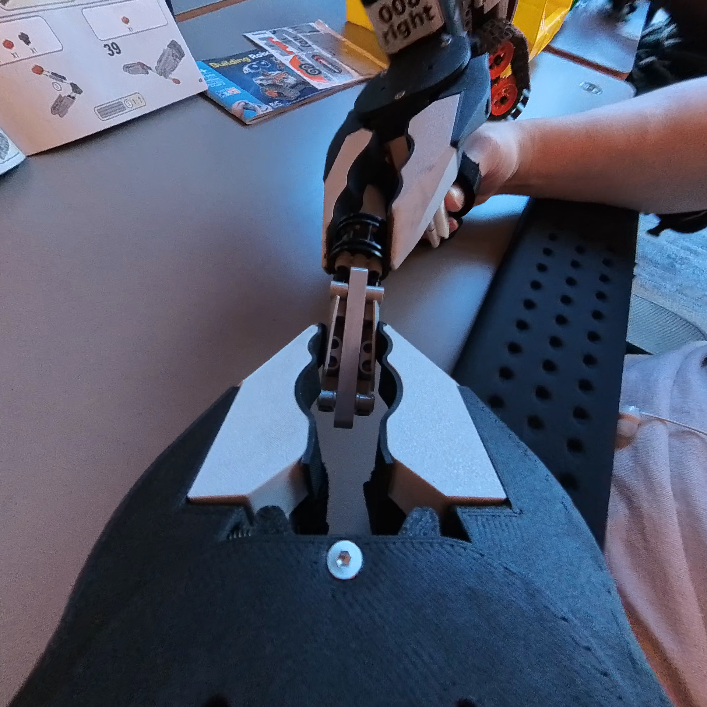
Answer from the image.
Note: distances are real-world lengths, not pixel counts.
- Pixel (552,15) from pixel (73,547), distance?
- 0.759m
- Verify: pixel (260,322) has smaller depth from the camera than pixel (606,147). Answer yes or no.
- yes
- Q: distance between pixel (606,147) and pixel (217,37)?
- 0.472m
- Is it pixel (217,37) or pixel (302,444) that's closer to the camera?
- pixel (302,444)
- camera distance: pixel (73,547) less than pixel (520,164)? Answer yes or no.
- yes
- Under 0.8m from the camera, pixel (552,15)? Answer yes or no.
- yes
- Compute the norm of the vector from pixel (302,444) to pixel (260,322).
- 0.144m
